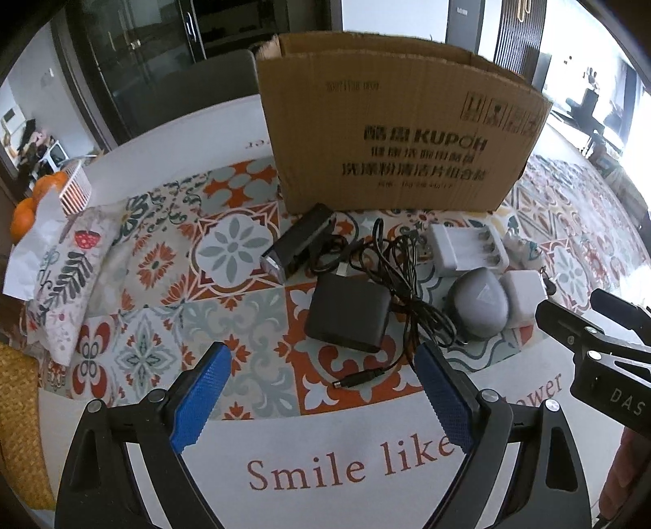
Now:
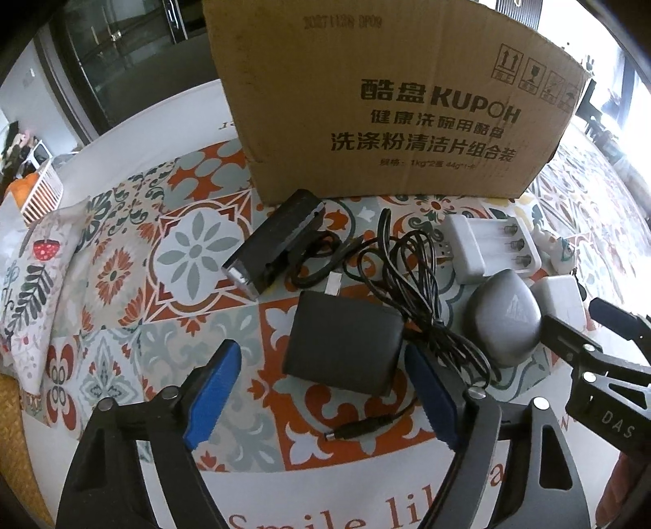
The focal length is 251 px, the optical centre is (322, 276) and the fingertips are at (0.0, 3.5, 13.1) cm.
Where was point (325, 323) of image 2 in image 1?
[335, 300]
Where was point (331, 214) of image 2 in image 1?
[340, 223]
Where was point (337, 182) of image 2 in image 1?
[346, 199]
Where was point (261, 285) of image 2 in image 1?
[288, 272]
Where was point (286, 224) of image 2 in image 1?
[307, 228]
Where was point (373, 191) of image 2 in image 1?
[373, 205]
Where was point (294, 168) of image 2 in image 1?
[314, 187]
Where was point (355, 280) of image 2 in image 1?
[358, 270]
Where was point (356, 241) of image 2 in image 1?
[359, 242]
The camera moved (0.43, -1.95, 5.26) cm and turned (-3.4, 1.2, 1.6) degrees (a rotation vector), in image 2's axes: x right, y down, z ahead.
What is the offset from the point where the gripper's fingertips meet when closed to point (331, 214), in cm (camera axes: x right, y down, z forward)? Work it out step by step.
Same point in image 1: (340, 223)
Lens distortion: small
Without the rotation = (340, 223) rotated by (3.4, -1.2, -1.6) degrees = (333, 207)
Shift in y = 207 - 214 = -7 px, too small to triangulate
Depth by eye ≈ 17.5 cm
Right of the camera = (x - centre x) * depth / focal length = (331 - 322) * 17.5 / 251 = 0.6 cm
Down from the camera = (y - centre y) * depth / focal length = (214 - 276) * 17.5 / 251 = -4.3 cm
Offset = (right, down, depth) - fingertips = (0.6, -4.3, 17.5) - (0.0, 3.5, 13.1) = (0.6, -7.8, 4.4) cm
Between the fingers? no
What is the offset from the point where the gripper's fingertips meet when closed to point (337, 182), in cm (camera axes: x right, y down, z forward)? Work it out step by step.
Same point in image 1: (346, 199)
Lens distortion: small
Without the rotation = (346, 199) rotated by (3.4, -1.2, -1.6) degrees = (339, 182)
Shift in x = 339 - 337 = 2 px, too small to triangulate
Depth by eye ≈ 16.5 cm
Right of the camera ≈ 1.0 cm
Down from the camera ≈ -6.5 cm
Offset = (right, down, depth) - fingertips = (1.0, -6.5, 16.5) - (0.0, 3.5, 13.1) = (1.0, -10.0, 3.4) cm
Between the fingers? no
